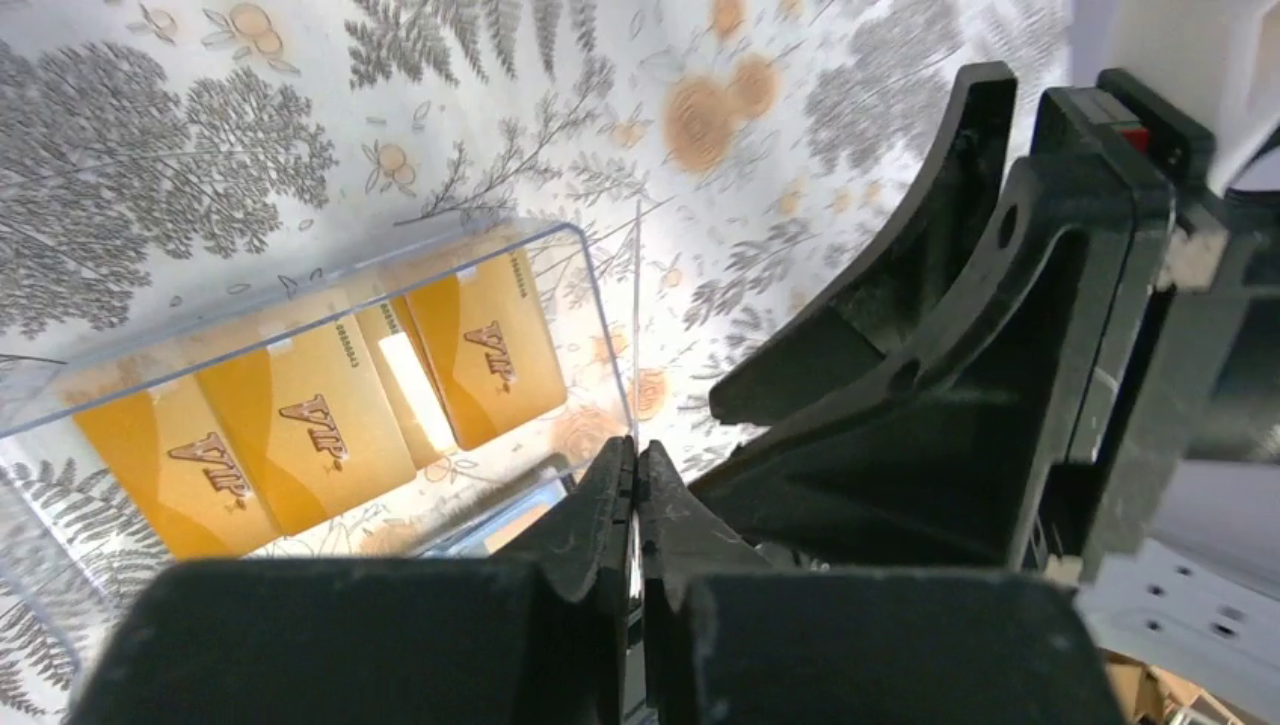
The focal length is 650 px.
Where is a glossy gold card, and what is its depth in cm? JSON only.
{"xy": [477, 310], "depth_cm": 26.9}
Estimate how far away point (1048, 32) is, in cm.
48.3
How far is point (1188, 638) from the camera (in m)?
0.33
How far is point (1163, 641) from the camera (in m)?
0.33
